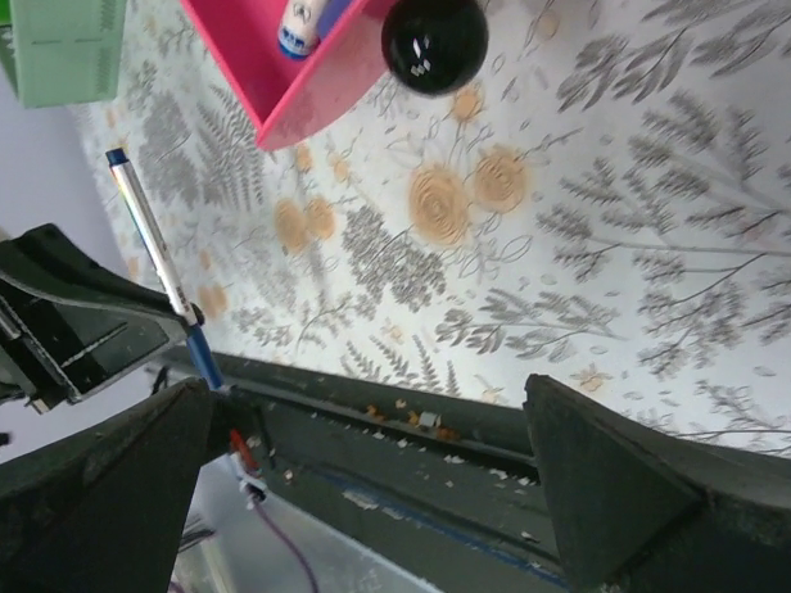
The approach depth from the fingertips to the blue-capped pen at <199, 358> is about 10 centimetres.
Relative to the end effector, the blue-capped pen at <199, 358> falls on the left.
